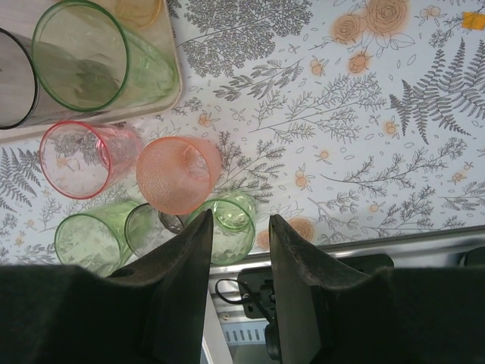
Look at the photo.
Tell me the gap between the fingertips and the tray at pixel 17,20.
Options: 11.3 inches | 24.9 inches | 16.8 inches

16.8 inches

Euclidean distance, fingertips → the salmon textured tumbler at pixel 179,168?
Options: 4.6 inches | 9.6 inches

9.6 inches

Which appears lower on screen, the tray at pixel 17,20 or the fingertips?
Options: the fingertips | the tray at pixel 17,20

the fingertips

